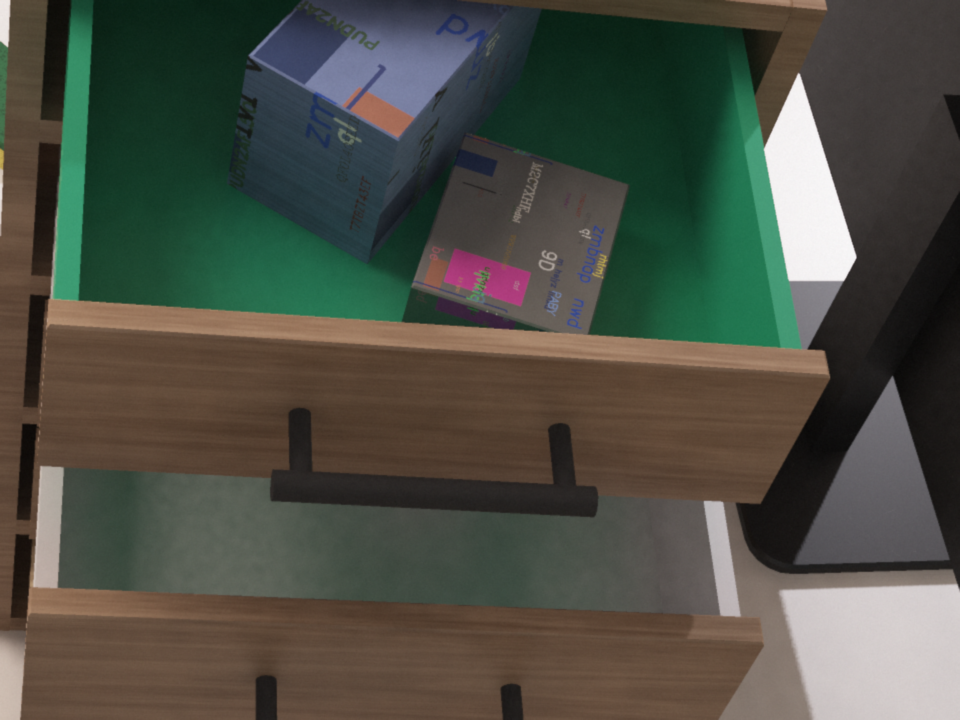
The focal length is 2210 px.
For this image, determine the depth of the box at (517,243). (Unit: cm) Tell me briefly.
Depth: 85.5 cm.

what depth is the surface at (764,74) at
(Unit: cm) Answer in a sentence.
Its depth is about 88.9 cm.

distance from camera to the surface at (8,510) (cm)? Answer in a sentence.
Its depth is about 111.4 cm.

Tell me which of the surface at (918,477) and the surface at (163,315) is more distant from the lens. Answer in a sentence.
The surface at (918,477) sits farther back.

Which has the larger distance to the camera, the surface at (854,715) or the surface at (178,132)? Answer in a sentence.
The surface at (854,715), it's more distant.

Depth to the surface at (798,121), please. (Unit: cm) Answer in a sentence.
I'd say 156.9 cm.

